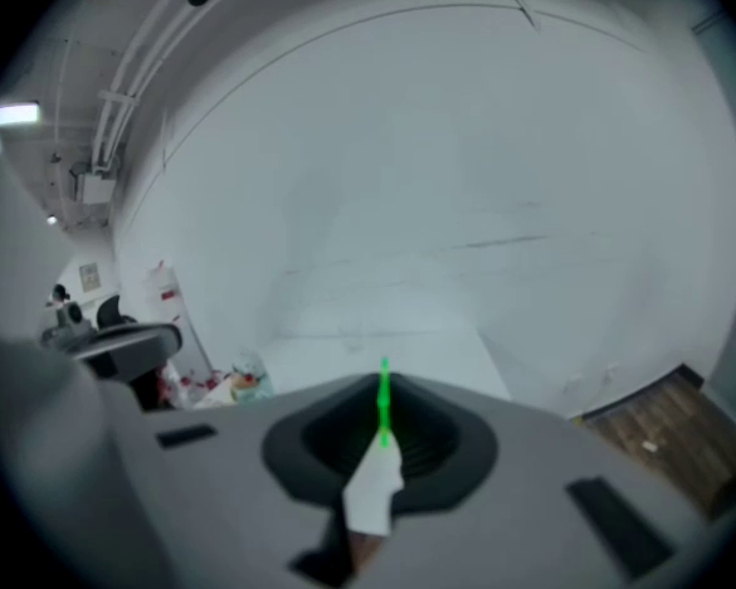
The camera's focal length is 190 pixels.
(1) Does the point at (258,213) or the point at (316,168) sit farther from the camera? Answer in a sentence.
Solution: The point at (258,213) is further away.
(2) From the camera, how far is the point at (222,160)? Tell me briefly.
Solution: Around 714 millimetres.
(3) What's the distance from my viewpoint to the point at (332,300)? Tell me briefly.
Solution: Roughly 751 millimetres from the viewpoint.
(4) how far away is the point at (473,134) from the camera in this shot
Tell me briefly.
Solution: About 420 millimetres from the camera.
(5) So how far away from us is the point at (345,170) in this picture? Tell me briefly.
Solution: Estimated at 578 millimetres.
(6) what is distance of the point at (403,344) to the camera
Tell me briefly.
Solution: Roughly 631 millimetres.
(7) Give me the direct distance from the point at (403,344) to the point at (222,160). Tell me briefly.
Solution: Best guess: 1220 millimetres.
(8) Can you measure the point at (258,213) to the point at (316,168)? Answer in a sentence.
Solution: The distance is about 337 millimetres.
